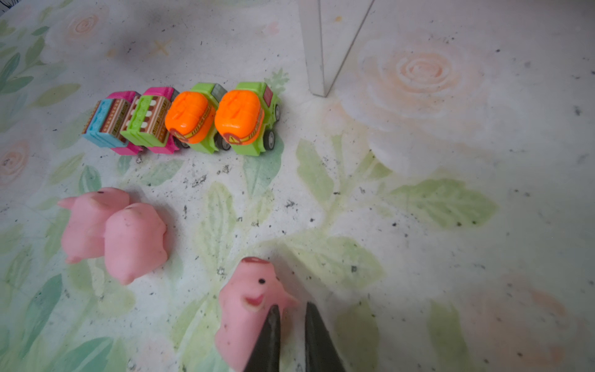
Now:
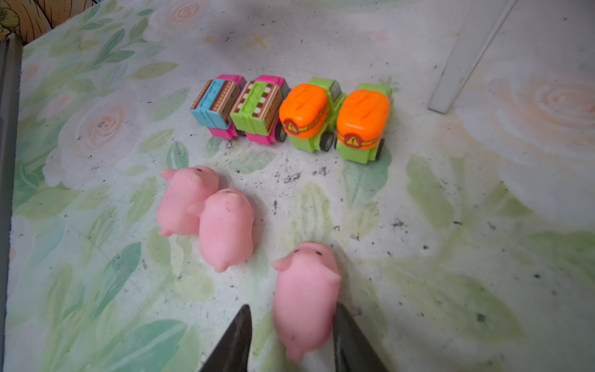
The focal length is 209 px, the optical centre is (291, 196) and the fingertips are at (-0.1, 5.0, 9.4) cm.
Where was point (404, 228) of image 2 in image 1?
[295, 206]
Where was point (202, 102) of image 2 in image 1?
[91, 125]
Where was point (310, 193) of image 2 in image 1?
[215, 192]
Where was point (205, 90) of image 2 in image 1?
[94, 111]
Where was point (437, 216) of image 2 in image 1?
[320, 191]
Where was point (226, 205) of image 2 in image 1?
[124, 221]
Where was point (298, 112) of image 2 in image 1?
[179, 121]
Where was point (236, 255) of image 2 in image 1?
[141, 266]
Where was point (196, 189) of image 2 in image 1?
[96, 212]
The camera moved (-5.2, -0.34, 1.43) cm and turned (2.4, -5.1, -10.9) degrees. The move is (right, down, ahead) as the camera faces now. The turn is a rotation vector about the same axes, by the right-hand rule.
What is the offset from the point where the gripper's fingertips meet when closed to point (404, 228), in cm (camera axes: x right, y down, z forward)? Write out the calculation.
Same point in image 1: (295, 206)
Lens distortion: small
Corrected for the turn = (295, 206) rotated by (-2.4, 5.1, 10.9) degrees = (311, 217)
Shift in x = 311 - 404 = -93 px
Pixels from centre = 311 - 291 = 20 px
Depth = (focal length * move right - pixels from centre * move ahead) / shift = (209 * (-5.2) - 20 * 1.43) / (-93) = (-1086.8 - 28.6) / (-93) = -1115.4 / (-93) = 12.0 cm
Right of the camera = (x - centre x) * depth / focal length = (404 - 291) * 12.0 / 209 = 6.5 cm
Down from the camera = (y - centre y) * depth / focal length = (228 - 196) * 12.0 / 209 = 1.8 cm
From the fingertips = (right, down, depth) - fingertips = (6.5, 1.8, 12.0) - (-0.1, 5.0, 9.4) = (6.6, -3.2, 2.6) cm
Is that point where the fingertips would close? no
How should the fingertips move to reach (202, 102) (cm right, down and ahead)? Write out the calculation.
Same point in image 1: (91, 125)
Lens distortion: small
Corrected for the turn = (91, 125) rotated by (-2.4, 5.1, 10.9) degrees = (141, 108)
Shift in x = 141 - 202 = -61 px
Pixels from centre = 141 - 291 = -150 px
Depth = (focal length * move right - pixels from centre * move ahead) / shift = (209 * (-5.2) - (-150) * 1.43) / (-61) = (-1086.8 - (-214.5)) / (-61) = -872.3 / (-61) = 14.3 cm
Right of the camera: about -6.2 cm
Down from the camera: about -6.1 cm
From the fingertips = (right, down, depth) - fingertips = (-6.2, -6.1, 14.3) - (-0.1, 5.0, 9.4) = (-6.1, -11.1, 4.9) cm
Is that point where the fingertips would close? no
